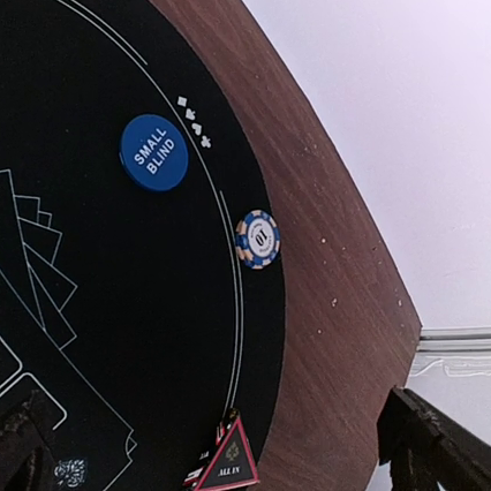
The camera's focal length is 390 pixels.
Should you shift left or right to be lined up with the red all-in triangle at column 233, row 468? right
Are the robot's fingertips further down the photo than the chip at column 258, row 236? yes
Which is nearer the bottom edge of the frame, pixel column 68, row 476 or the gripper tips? pixel column 68, row 476
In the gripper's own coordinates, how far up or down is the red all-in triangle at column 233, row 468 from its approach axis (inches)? down by 6.3 in
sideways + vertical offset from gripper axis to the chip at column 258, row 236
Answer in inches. right by 1.2 in and down by 1.6 in
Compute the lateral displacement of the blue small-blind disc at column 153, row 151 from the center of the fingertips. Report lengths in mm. left by 39 mm
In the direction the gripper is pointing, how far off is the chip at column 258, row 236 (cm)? 18.5 cm
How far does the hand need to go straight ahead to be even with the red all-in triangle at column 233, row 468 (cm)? 7.3 cm
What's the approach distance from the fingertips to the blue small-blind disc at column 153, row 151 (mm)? 167 mm
